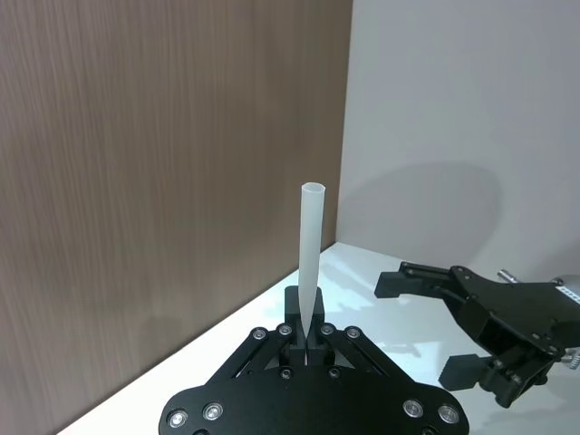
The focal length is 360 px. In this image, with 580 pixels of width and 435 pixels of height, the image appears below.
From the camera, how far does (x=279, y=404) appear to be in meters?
0.123

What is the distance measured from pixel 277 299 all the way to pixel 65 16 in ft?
1.643

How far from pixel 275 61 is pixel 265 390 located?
20.09 inches

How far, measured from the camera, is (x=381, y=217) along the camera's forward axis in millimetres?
806

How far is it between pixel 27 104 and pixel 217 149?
0.224 metres

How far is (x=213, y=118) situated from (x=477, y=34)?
474mm

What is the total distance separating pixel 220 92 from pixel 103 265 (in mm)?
256

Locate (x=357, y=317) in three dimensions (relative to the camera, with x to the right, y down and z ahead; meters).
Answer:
(0.117, 0.169, 0.611)

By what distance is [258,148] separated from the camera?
1.824 ft

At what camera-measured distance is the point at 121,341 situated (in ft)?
1.424

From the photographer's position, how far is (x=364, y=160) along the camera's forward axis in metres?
0.780

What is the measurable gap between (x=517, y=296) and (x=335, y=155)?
0.559 metres

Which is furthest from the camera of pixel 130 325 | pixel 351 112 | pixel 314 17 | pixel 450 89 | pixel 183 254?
pixel 351 112

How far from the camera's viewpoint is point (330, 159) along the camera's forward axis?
0.759m

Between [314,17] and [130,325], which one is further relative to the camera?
[314,17]

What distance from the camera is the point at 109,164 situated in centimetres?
36.7

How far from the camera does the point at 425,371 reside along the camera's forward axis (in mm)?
504

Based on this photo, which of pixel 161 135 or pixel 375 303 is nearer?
pixel 161 135

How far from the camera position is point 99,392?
422mm

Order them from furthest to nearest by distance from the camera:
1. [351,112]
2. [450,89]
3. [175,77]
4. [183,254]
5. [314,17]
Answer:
[351,112], [450,89], [314,17], [183,254], [175,77]

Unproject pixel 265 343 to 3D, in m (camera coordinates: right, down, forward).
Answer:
(-0.010, 0.053, 0.151)

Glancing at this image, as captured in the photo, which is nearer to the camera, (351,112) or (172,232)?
(172,232)

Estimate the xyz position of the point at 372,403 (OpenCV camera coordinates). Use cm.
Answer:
(2.9, 6.4, 12.3)
